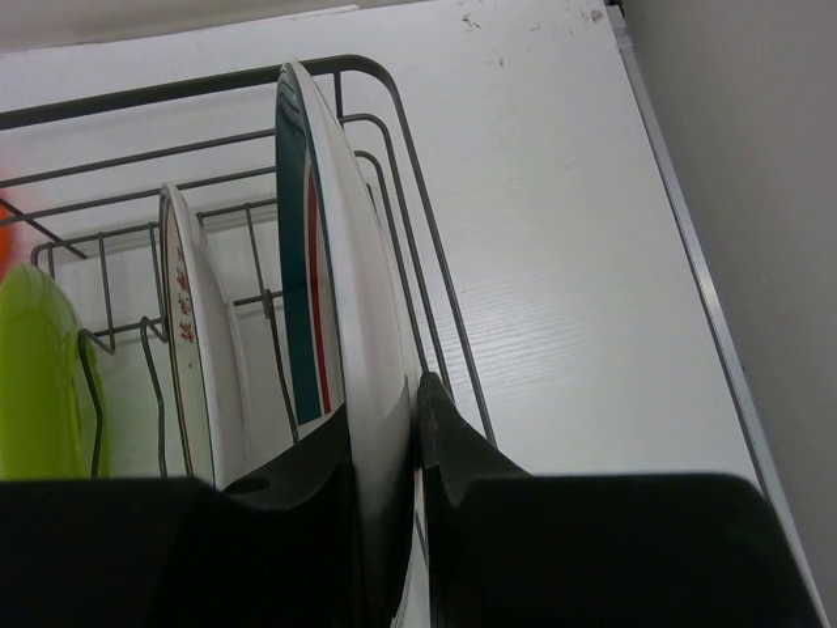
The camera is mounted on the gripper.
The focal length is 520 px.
Straight-line range from the fingertips to the lime-green plate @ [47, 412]: 15cm.
